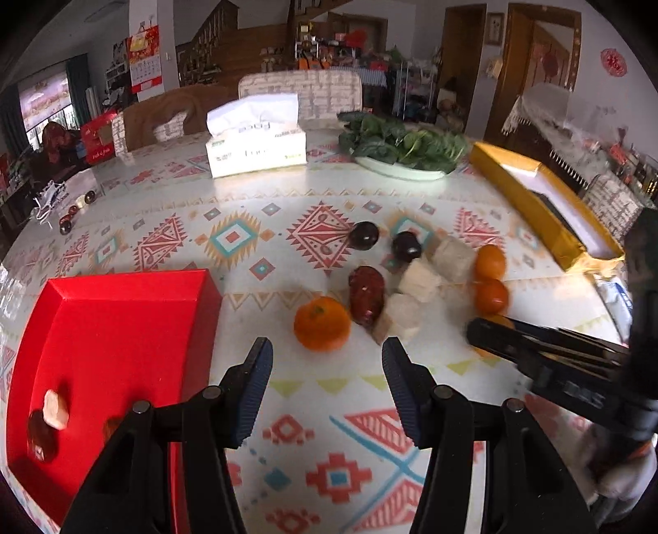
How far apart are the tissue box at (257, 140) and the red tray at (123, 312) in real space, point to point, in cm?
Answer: about 26 cm
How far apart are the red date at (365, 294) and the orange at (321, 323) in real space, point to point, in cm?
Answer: about 4 cm
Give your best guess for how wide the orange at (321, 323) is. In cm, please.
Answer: about 4 cm
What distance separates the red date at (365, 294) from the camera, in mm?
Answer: about 169 mm
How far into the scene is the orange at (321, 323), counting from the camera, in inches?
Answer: about 6 in
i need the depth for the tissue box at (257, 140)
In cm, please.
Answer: about 30 cm
